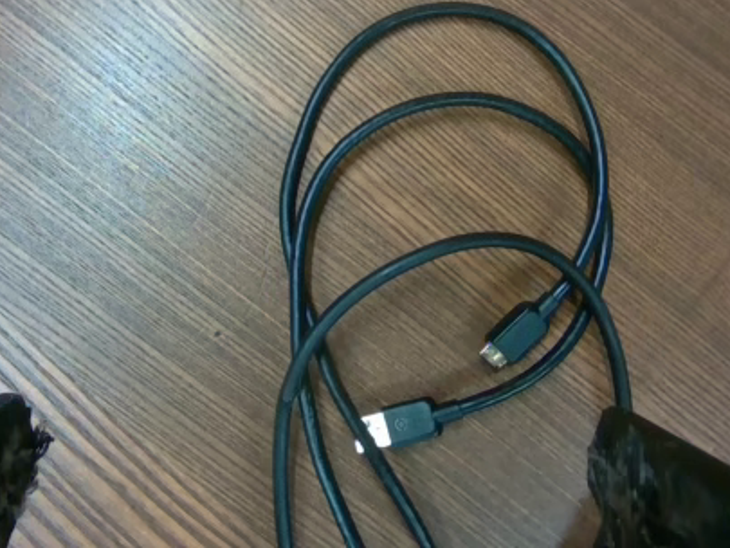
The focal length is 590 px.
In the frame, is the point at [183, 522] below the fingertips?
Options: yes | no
yes
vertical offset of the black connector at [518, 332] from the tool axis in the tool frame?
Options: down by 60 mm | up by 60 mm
down by 60 mm
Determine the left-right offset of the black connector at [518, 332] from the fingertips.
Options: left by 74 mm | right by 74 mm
right by 74 mm
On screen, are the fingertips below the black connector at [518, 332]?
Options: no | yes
yes
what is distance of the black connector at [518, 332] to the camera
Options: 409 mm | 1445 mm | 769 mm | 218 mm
218 mm
